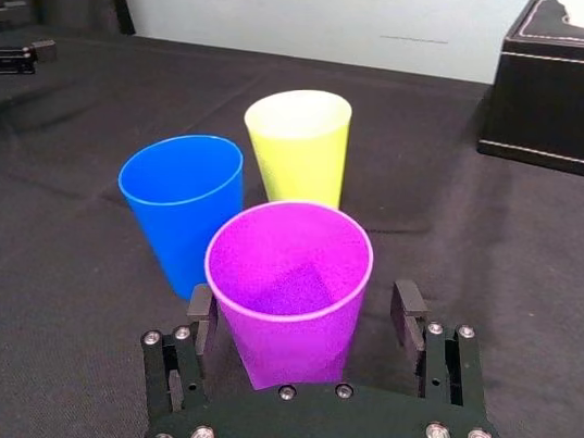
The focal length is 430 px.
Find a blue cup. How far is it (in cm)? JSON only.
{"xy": [182, 187], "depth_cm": 25.8}
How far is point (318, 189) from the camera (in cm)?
25.7
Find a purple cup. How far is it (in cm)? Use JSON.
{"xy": [288, 264], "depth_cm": 20.2}
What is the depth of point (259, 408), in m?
0.118
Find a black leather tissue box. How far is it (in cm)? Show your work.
Location: (554, 100)
Edge pixels: (548, 166), (578, 27)
Size in the image = sqrt((578 - 548)^2 + (166 - 27)^2) = 142 px
True size ≈ 10.1 cm
Distance from the camera = focal length * true size / size in the image = 430 * 10.1 / 142 = 30.6 cm
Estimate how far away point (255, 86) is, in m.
0.502
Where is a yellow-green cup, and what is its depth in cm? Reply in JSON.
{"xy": [298, 127], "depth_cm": 28.9}
